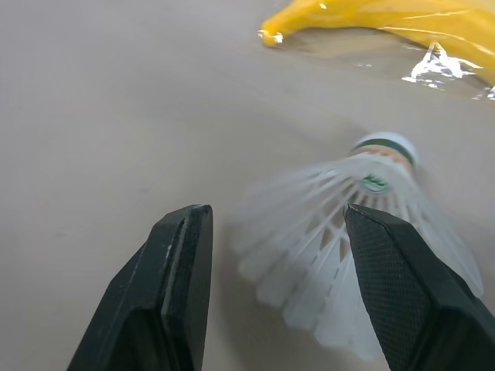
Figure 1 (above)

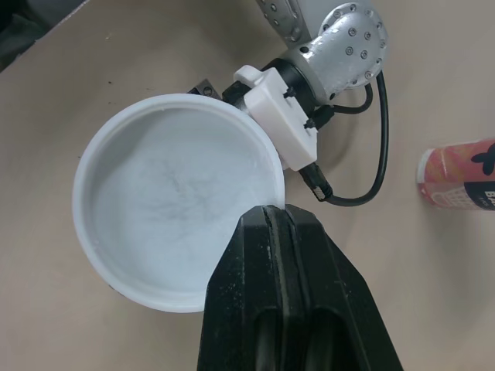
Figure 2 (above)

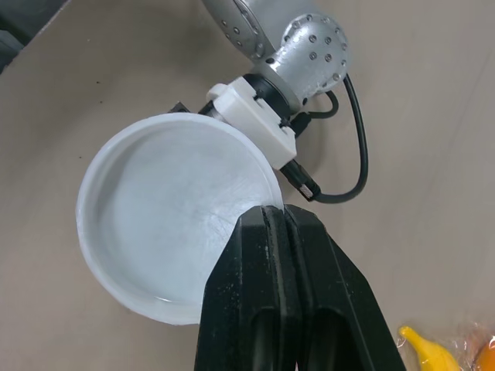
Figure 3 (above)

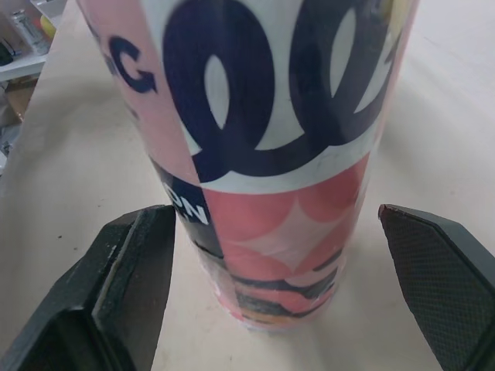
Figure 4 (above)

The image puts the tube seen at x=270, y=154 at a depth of 5.6 cm.
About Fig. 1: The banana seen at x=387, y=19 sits 18.8 cm from the camera.
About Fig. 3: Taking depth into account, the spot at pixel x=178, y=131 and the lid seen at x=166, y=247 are 4.2 cm apart.
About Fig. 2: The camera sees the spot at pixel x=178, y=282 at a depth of 10.2 cm.
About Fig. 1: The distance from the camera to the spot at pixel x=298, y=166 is 13.0 cm.
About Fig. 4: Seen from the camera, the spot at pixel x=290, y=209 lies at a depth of 6.7 cm.
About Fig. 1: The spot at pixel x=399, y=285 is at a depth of 6.7 cm.
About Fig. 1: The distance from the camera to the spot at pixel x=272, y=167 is 12.8 cm.
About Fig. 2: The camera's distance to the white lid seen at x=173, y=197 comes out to 10.8 cm.
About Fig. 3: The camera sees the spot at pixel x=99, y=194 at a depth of 9.9 cm.
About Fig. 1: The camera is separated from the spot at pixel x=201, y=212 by 8.8 cm.
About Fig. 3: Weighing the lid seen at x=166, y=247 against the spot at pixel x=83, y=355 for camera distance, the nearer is the lid seen at x=166, y=247.
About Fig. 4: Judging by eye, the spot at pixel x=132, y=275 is 6.1 cm from the camera.
